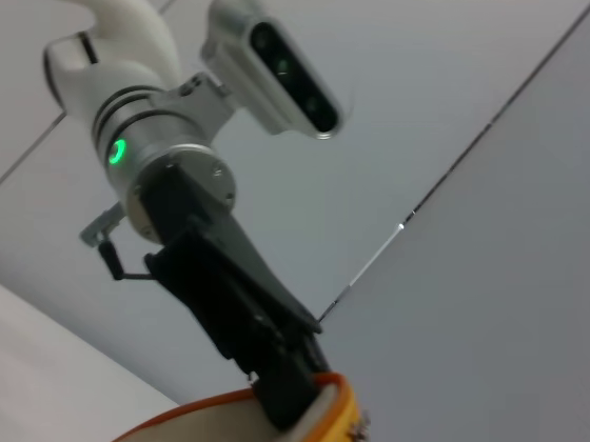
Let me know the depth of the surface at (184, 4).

Roughly 71.6 centimeters from the viewpoint.

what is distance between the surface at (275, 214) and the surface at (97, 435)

They're about 34.4 centimeters apart.

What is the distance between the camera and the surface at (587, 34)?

Depth: 84.2 centimeters.

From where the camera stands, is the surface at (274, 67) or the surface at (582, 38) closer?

The nearer one is the surface at (274, 67).

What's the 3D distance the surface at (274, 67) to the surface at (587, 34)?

Around 66.8 centimeters, point to point.

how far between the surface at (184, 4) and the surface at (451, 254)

Roughly 42.9 centimeters.

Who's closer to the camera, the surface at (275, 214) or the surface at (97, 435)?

I'd say the surface at (97, 435).

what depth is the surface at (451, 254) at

Somewhere near 78.8 centimeters.

